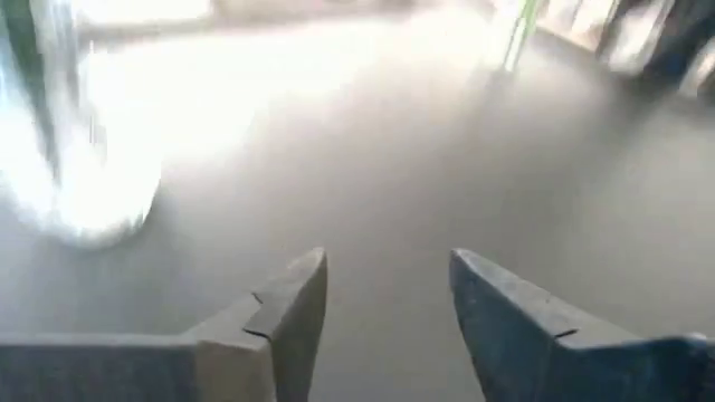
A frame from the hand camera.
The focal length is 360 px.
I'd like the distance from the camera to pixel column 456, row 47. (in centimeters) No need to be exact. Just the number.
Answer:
42
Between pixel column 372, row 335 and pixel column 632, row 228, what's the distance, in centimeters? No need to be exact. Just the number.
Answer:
23
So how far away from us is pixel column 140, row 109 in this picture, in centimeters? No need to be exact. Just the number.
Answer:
26
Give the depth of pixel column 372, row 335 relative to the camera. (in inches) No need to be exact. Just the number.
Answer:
8
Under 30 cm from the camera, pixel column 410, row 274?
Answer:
Yes.
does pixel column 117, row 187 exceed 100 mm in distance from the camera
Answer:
Yes.
